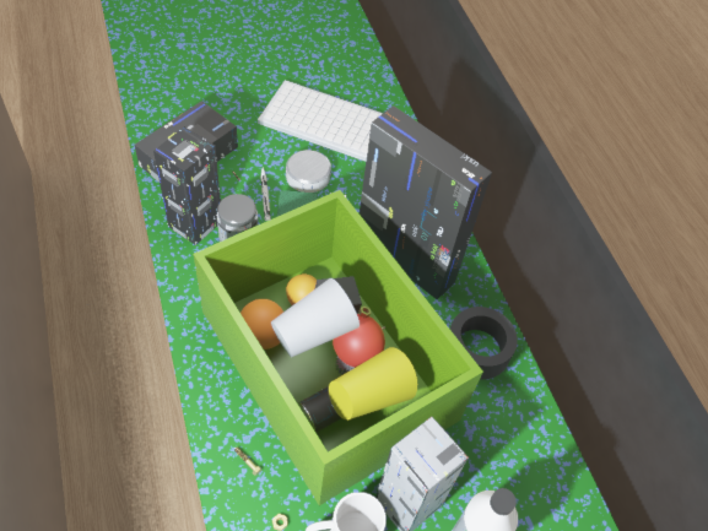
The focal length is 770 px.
Guess how far the box located at 421,199 is from the lens. [centimeters] A rough figure will do. Spell it out.
one hundred nineteen centimetres
Point 268,163 — depth, in centimeters? A rough figure will do. Spell it out.
one hundred forty-nine centimetres
Which of point 406,227 or point 661,237 is the shorter distance from the camera?
point 406,227
How far off is the jar located at 236,216 from whoever took this picture, in centimeters? A rough figure will do. Spell it out.
one hundred twenty-nine centimetres
